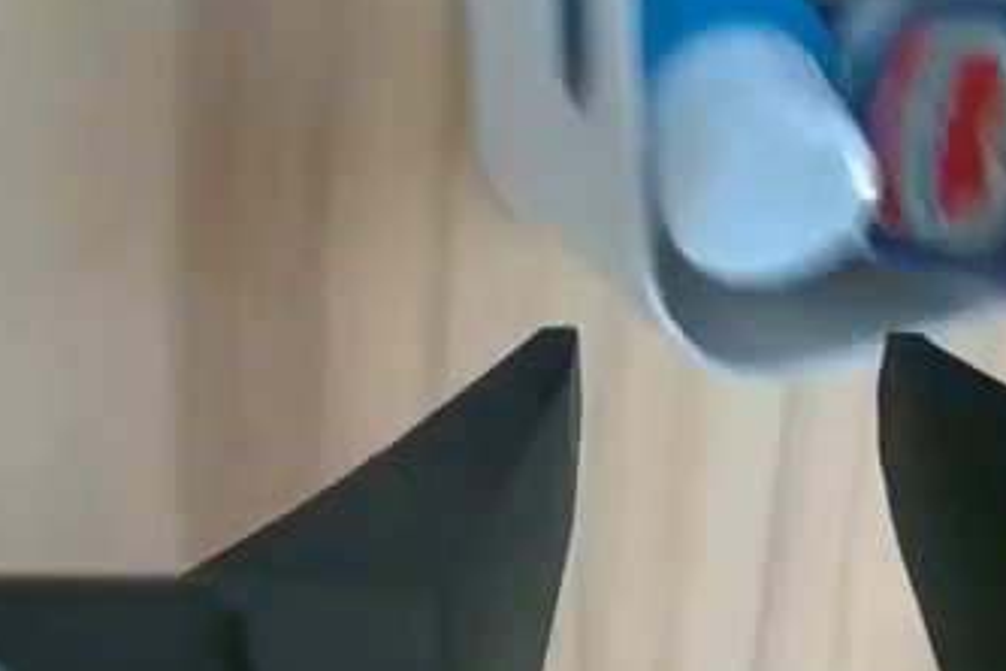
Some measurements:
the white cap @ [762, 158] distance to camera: 11.9 cm
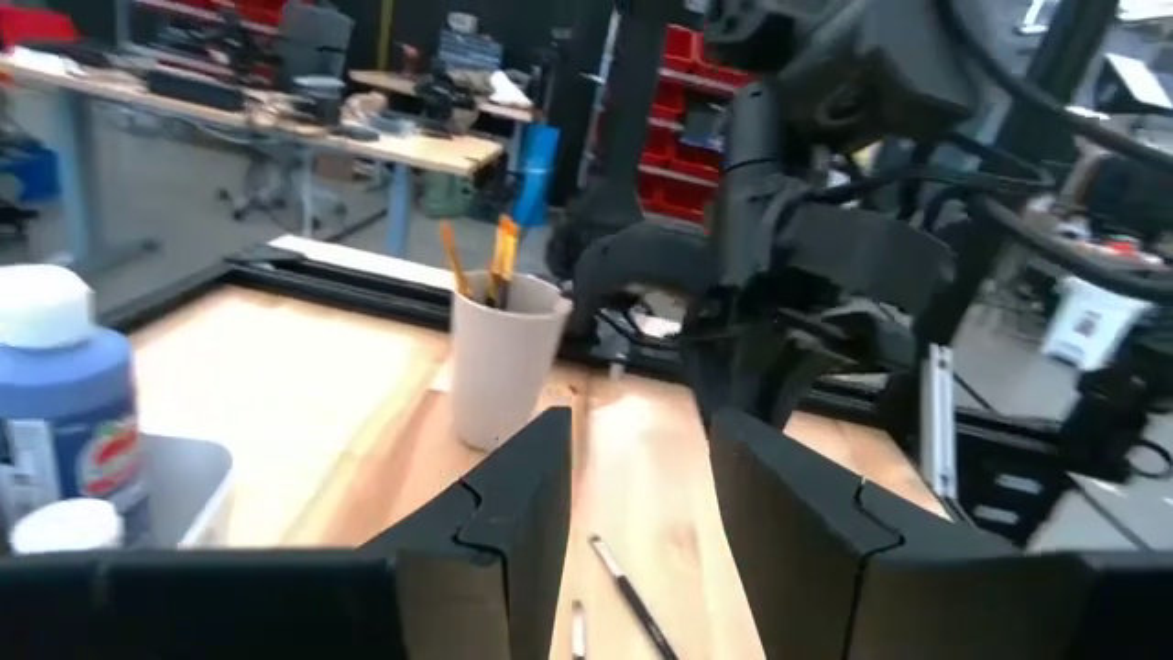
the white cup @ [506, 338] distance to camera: 40.6 cm
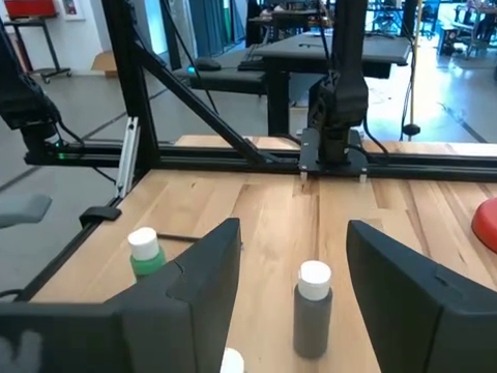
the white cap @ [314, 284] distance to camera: 27.2 cm
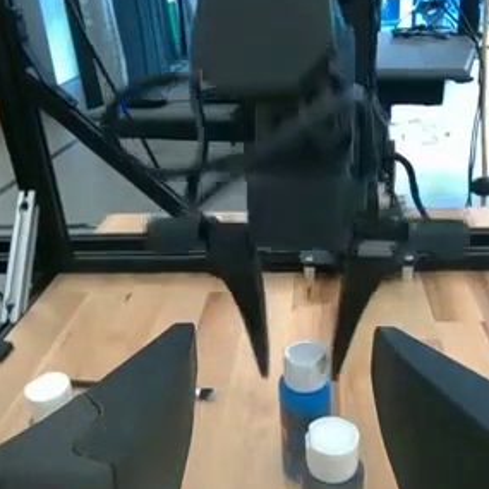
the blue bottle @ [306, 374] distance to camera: 33.3 cm
